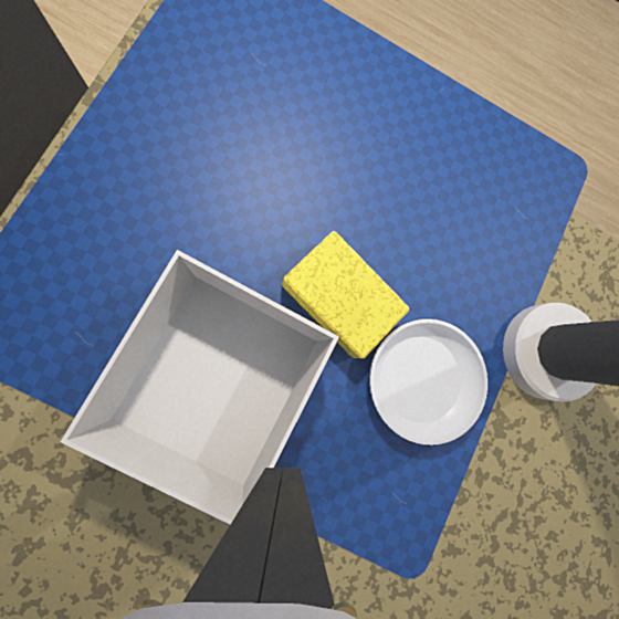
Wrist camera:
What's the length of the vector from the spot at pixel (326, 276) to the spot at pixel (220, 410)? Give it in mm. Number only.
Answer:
140
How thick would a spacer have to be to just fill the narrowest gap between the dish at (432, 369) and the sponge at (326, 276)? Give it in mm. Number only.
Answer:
5
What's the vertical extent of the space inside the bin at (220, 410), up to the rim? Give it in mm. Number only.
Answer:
72
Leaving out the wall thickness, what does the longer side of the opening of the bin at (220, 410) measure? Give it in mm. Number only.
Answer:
131
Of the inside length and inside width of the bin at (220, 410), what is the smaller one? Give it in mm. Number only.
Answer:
118
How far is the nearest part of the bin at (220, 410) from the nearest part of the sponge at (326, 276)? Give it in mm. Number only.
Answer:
8
